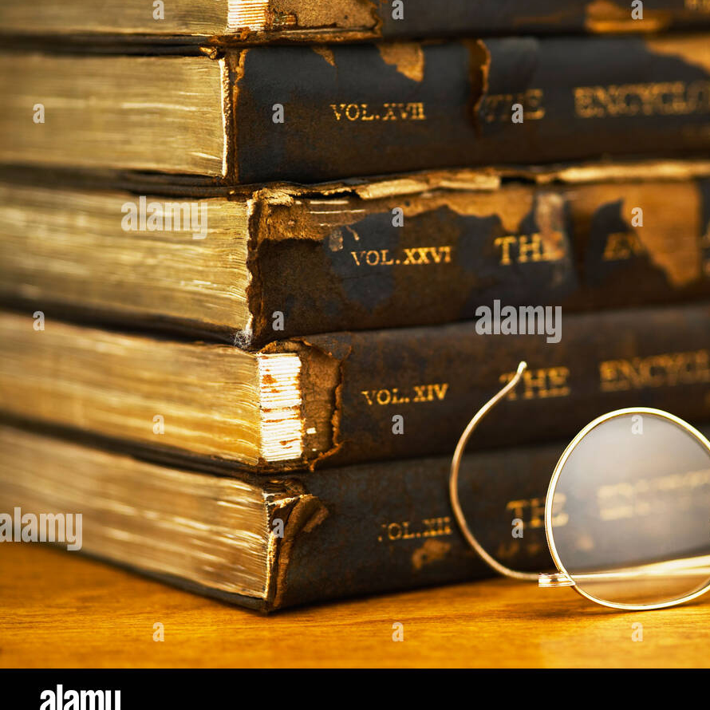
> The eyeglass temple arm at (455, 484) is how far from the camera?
About 16.3 inches from the camera.
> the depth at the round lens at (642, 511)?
Looks like 17.0 inches.
